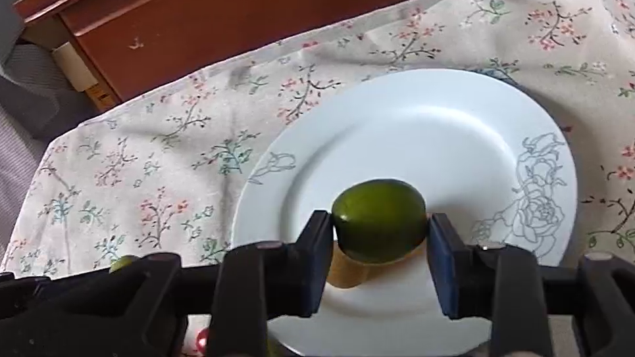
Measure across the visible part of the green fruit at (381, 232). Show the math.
Actual size: about 2.5 cm
Opposite edges: (374, 180), (386, 262)
Size in the image = sqrt((386 - 374)^2 + (262 - 180)^2) = 83 px
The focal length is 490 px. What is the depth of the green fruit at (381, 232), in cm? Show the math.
Depth = focal length * actual size / size in the image = 490 * 2.5 / 83 = 14.8 cm
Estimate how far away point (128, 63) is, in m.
0.424
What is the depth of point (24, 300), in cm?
17.2
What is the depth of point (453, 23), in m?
0.387
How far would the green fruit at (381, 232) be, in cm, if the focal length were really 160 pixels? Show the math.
Depth = focal length * actual size / size in the image = 160 * 2.5 / 83 = 4.8 cm
